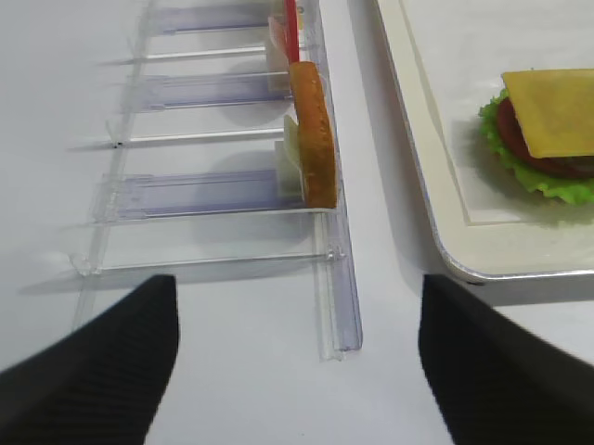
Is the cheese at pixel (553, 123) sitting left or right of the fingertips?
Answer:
Right, as far as I can tell.
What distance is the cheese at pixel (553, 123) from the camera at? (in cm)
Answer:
Approximately 30.6cm.
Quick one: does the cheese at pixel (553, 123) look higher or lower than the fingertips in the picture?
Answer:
In the picture, the cheese at pixel (553, 123) appears higher than the fingertips.
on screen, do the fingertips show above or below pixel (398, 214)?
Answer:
In the shot, the fingertips are below pixel (398, 214).
